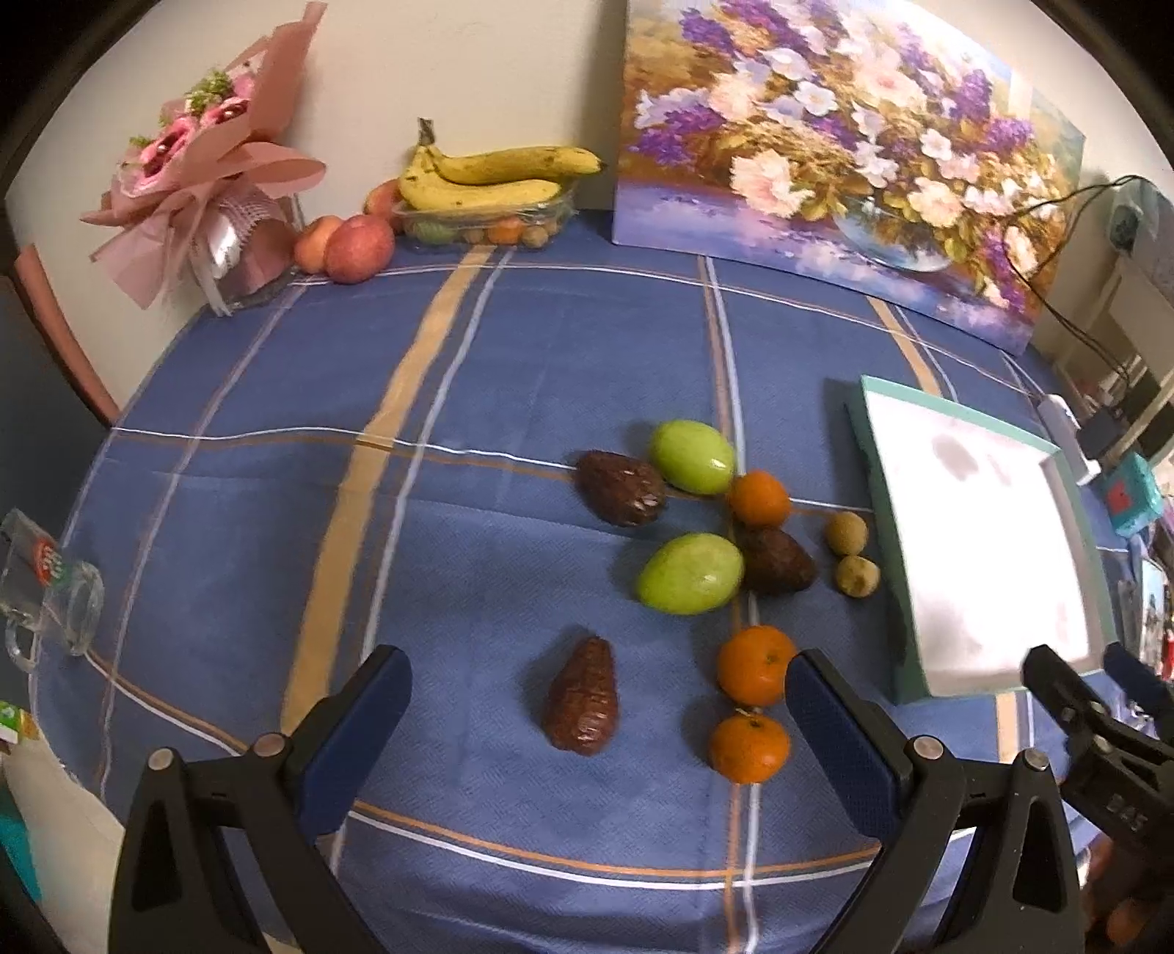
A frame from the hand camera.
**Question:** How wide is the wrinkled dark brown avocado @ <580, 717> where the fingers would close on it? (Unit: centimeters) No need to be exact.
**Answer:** I'd put it at 3 centimeters.

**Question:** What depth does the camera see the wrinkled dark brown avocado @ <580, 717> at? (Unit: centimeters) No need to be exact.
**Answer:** 17 centimeters, roughly.

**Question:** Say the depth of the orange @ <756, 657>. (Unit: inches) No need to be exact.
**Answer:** Approximately 7 inches.

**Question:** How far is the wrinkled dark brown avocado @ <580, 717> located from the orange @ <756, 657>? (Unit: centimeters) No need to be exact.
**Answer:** My estimate is 8 centimeters.

